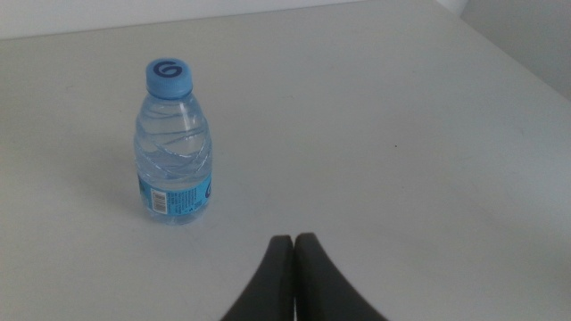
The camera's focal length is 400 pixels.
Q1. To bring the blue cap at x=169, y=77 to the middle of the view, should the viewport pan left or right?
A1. left

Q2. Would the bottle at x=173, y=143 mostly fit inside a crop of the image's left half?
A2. yes

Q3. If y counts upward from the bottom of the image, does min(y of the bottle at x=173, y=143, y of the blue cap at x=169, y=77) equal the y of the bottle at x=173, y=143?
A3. yes

